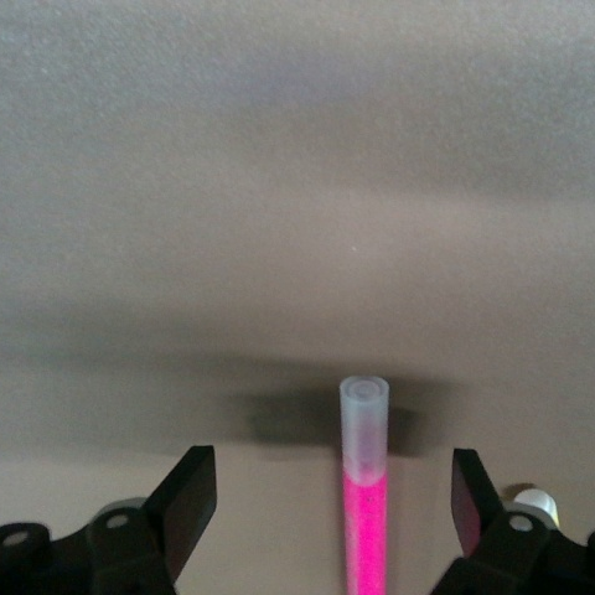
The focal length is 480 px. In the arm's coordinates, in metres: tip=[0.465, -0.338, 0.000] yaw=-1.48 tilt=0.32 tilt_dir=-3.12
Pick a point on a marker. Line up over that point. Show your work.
Marker: pixel (363, 393)
Spot straight below the gripper: (334, 463)
Offset right in the picture: about 0.011 m
Offset up in the picture: about 0.033 m
Picture right, in the arm's axes = (cos(yaw), sin(yaw)) = (cos(-1.48), sin(-1.48)) = (0.091, -0.996)
Picture up, in the arm's axes = (-sin(yaw), cos(yaw)) = (0.996, 0.091)
Move = offset right * picture right + offset up * picture up = 0.011 * (0.091, -0.996) + 0.033 * (0.996, 0.091) = (0.034, -0.008) m
New position = tip + move = (0.465, -0.338) + (0.034, -0.008) = (0.499, -0.346) m
Length of the move = sqrt(0.034^2 + (-0.008)^2) = 0.035 m
Already lined up (within 0.02 m)? 0.035 >= 0.02, so no
